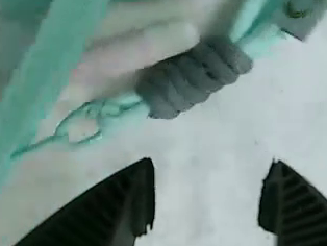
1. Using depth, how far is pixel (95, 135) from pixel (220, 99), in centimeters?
5.3 centimeters
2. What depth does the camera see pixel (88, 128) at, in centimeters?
19.0 centimeters from the camera.
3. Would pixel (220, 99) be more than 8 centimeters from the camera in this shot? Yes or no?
Yes
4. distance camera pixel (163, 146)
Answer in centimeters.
It's 19.5 centimeters away.
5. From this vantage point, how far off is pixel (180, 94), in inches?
It's about 7.0 inches away.
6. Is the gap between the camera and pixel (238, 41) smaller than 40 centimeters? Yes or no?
Yes
